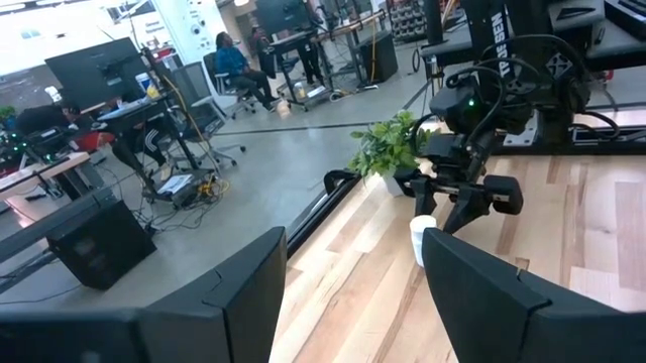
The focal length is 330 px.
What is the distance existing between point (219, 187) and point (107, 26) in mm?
2877

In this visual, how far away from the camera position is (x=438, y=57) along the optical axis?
96.0 centimetres

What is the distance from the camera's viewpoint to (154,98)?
2.709 metres

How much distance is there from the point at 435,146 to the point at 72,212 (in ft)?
8.956

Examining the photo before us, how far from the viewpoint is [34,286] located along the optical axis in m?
2.566

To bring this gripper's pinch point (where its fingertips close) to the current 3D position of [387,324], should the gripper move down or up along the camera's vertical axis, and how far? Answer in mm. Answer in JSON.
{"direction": "down", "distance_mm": 161}

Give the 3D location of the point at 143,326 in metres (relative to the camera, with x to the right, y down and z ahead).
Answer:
(-0.021, 0.016, 0.037)

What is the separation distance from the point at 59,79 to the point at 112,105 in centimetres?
41.3

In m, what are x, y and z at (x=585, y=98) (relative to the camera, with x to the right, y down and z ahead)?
(0.450, -0.149, 0.559)

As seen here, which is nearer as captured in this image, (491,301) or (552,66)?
(491,301)

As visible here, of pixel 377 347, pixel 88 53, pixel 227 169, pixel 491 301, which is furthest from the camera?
pixel 227 169

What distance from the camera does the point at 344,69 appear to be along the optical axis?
420.5cm

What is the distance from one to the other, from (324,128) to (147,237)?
2.030 m

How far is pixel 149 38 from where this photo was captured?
14.142 feet

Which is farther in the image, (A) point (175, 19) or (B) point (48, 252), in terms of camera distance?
(A) point (175, 19)

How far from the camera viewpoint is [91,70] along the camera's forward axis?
239.4 cm

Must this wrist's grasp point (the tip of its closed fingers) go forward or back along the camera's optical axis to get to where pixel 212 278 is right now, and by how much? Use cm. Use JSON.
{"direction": "back", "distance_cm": 4.0}

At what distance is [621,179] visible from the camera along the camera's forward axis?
50.4 cm

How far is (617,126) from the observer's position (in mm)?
571

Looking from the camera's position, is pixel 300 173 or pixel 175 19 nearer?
pixel 300 173

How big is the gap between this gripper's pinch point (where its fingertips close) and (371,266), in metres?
0.425

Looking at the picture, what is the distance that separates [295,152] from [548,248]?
294.7 cm

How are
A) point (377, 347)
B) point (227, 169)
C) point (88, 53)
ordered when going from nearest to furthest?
1. point (377, 347)
2. point (88, 53)
3. point (227, 169)

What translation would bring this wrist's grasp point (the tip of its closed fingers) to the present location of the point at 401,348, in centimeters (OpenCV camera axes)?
(7.9, 17.6, 27.7)

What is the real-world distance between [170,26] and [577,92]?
4.949m

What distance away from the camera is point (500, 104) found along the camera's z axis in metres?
0.475

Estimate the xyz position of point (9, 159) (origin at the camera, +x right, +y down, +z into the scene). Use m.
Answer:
(-2.279, -0.179, 2.329)
